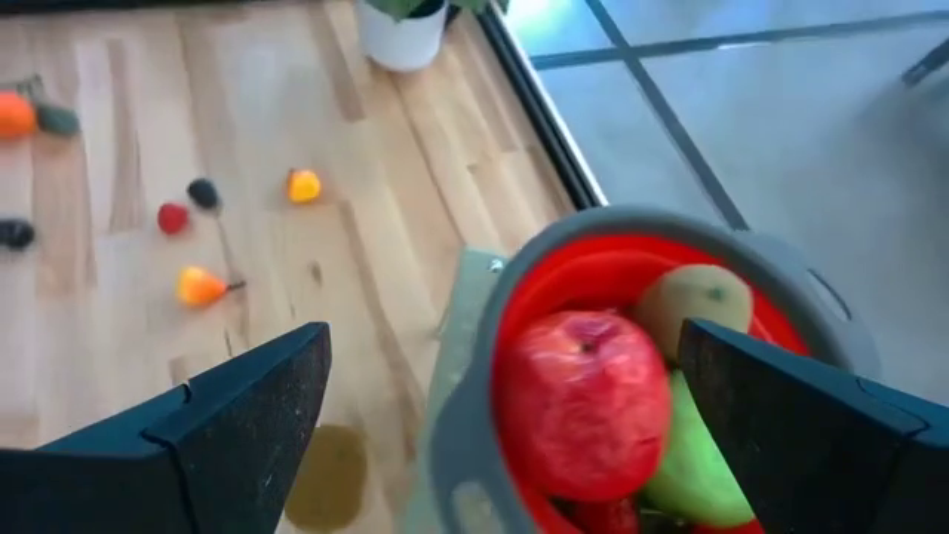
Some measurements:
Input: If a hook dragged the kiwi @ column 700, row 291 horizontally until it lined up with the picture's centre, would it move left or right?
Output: Left.
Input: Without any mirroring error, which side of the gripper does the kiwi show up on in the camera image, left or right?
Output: Right.
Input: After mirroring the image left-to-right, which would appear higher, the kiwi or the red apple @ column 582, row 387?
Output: The kiwi.
